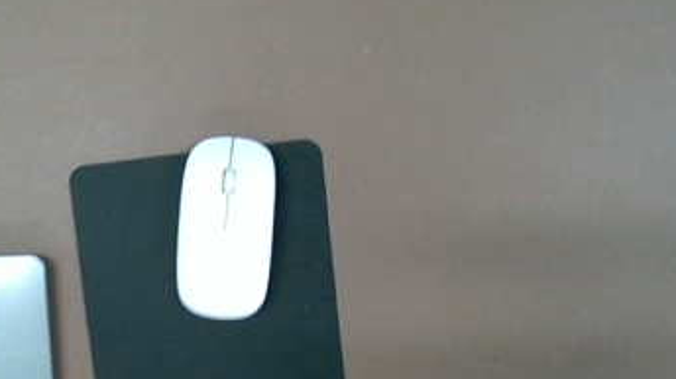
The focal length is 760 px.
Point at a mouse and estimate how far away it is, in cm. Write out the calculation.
Location: (228, 177)
Opposite edges: (220, 319), (231, 135)
Span in pixels = √((231 − 220)² + (319 − 135)²) = 184 px
True span ≈ 11.6 cm
Depth = focal length × true span / span in pixels = 760 × 11.6 / 184 = 47.9 cm
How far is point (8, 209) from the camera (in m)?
0.50
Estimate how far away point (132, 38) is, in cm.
48.8
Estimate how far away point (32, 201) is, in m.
0.50
